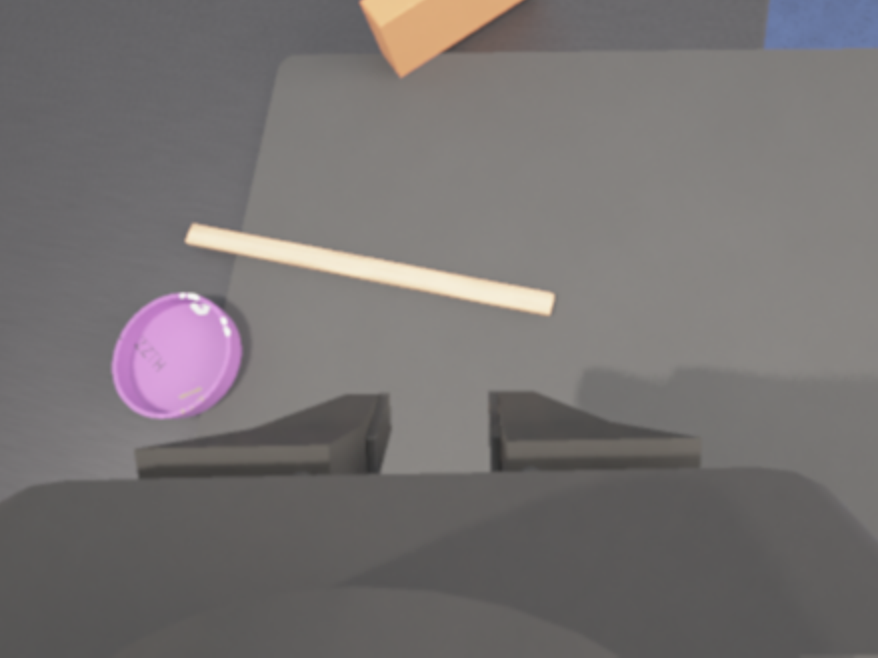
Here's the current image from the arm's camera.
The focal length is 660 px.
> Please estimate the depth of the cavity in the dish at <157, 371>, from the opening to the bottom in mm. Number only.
8
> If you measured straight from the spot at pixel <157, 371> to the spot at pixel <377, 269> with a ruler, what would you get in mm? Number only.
103
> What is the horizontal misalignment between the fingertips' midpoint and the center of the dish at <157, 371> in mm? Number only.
139
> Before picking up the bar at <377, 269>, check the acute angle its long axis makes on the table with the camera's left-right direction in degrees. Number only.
15
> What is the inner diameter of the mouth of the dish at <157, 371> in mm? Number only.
49
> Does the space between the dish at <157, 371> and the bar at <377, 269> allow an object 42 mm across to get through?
No.
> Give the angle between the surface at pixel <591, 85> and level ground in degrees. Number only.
0
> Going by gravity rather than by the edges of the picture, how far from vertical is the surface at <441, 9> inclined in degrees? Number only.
0
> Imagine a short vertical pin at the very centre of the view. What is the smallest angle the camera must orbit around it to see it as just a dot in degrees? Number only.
18
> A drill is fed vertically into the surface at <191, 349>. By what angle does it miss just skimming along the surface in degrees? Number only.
90
